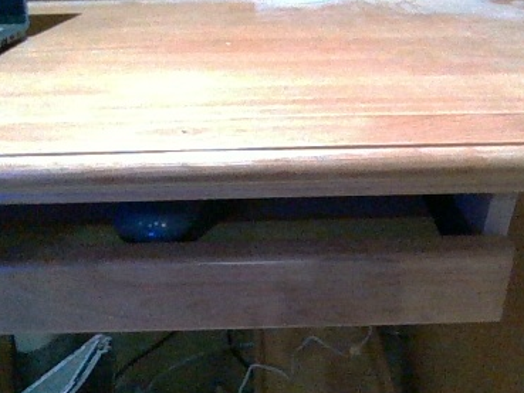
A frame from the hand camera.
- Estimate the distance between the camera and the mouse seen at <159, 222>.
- 30.1 centimeters
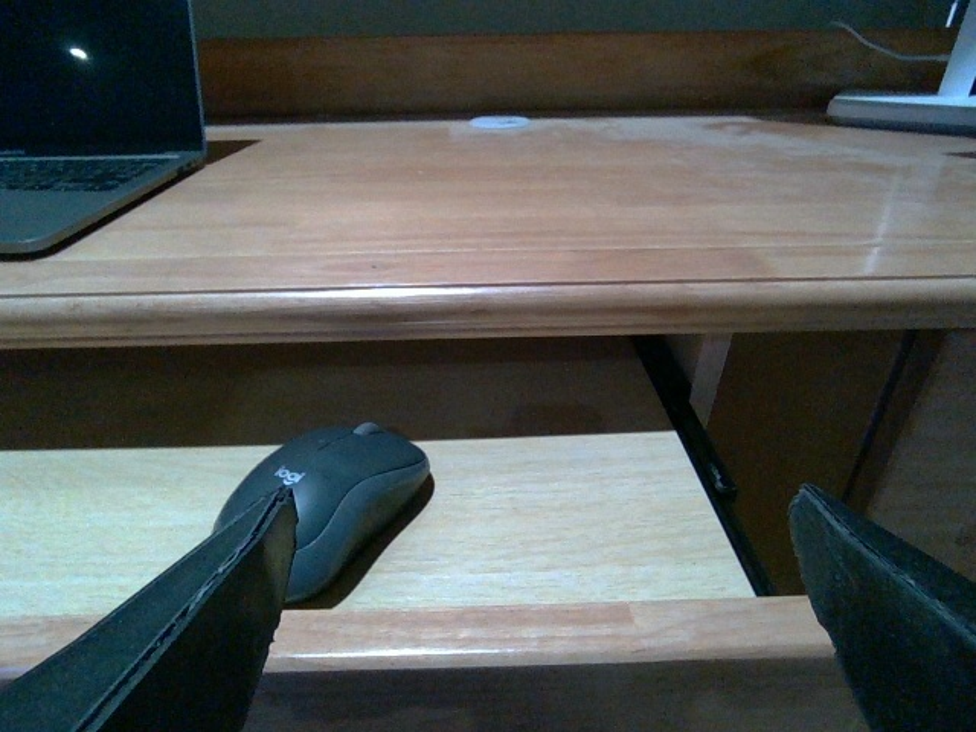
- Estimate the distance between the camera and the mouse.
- 21.9 centimeters
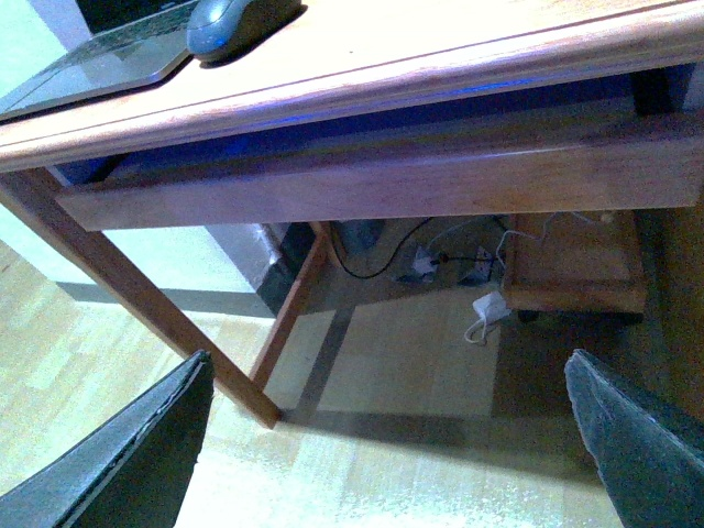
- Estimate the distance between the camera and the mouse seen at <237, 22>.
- 30.2 centimeters
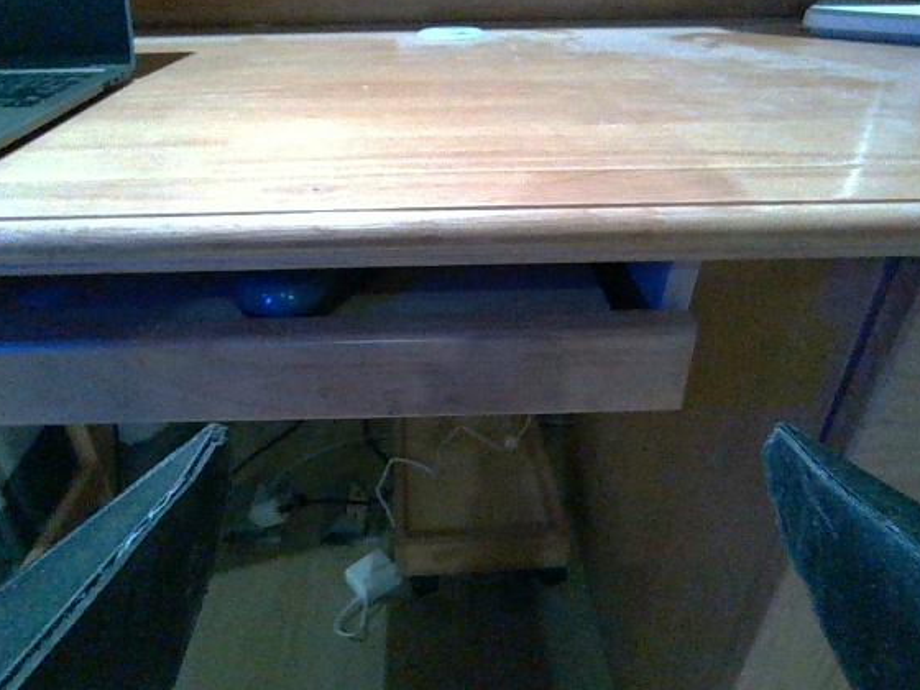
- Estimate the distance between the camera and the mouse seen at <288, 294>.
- 30.1 centimeters
